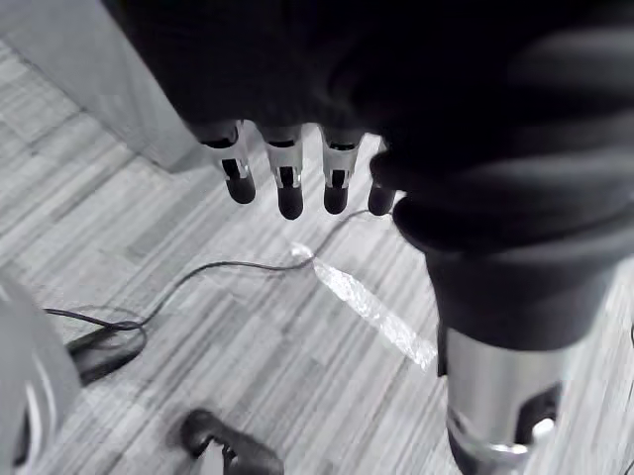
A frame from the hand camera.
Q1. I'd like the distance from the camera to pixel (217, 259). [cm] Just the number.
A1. 62.9

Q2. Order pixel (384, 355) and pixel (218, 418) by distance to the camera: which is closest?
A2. pixel (218, 418)

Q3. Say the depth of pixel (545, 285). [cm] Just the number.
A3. 9.0

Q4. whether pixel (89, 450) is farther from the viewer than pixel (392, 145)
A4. Yes

